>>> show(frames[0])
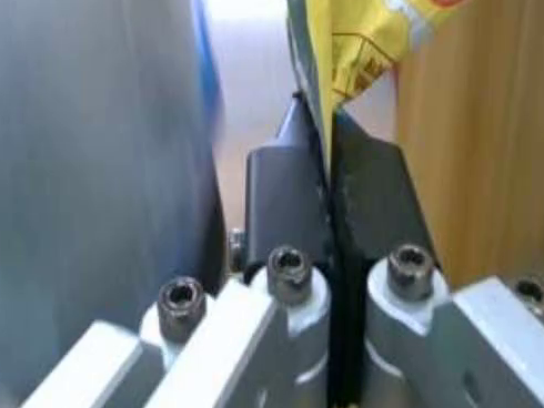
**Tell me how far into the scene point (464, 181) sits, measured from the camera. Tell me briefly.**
It's 698 millimetres away.

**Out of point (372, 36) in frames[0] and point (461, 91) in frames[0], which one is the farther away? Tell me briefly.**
It's point (461, 91) in frames[0].

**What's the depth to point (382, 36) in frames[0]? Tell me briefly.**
I'd estimate 135 millimetres.

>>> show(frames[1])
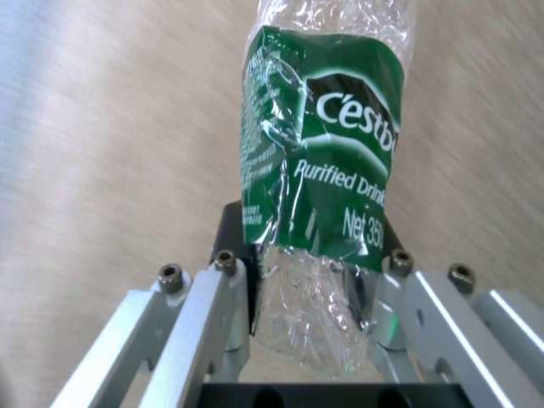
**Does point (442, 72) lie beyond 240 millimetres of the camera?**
no

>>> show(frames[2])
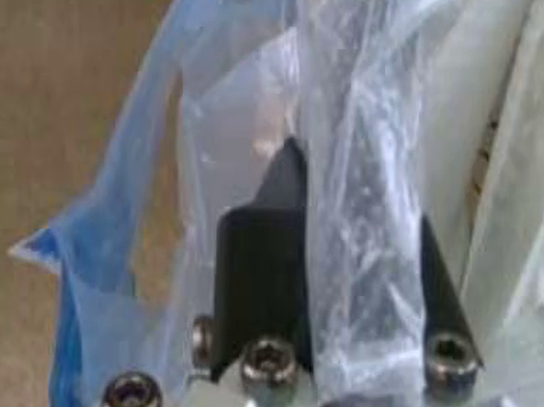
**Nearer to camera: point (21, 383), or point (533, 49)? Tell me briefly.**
Point (533, 49), I think.

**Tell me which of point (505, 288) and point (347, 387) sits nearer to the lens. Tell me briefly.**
Point (347, 387) is the nearer one.

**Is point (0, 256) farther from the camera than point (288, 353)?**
yes

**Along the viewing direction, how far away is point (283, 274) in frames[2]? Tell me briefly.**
It's roughly 114 millimetres from the lens.

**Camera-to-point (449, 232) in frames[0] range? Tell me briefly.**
706 millimetres or so.

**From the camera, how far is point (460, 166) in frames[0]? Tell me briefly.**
681 millimetres.

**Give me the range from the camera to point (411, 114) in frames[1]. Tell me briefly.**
About 179 millimetres.

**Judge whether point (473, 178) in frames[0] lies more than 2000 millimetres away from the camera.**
no

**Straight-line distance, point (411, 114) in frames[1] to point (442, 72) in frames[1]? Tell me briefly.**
It's about 26 millimetres.

